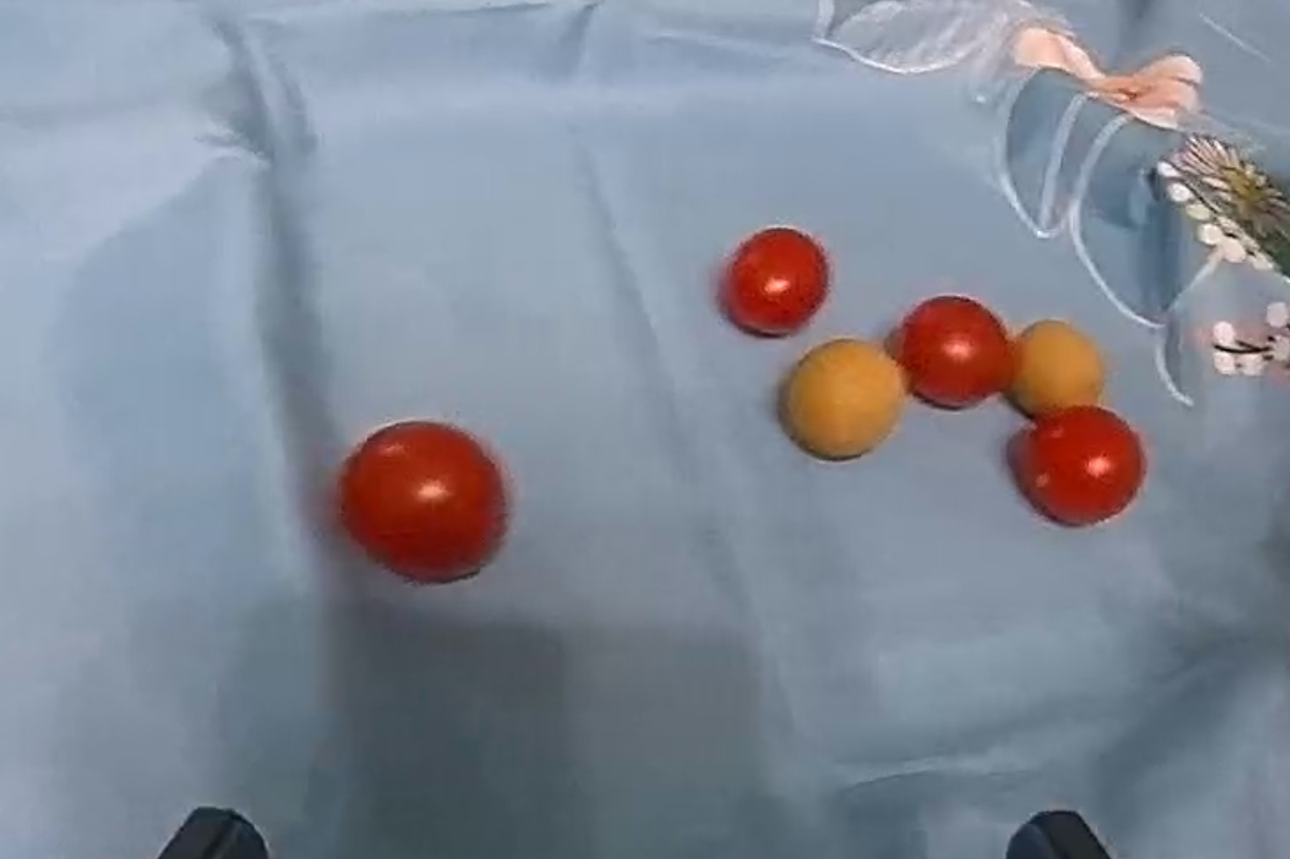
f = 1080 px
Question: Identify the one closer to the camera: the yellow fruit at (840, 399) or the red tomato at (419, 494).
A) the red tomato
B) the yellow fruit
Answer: A)

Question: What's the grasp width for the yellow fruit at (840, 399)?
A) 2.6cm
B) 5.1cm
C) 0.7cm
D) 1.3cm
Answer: A)

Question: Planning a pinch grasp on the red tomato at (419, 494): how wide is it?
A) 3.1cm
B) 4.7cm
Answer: A)

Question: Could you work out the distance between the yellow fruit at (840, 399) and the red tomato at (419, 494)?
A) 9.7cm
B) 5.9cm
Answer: A)

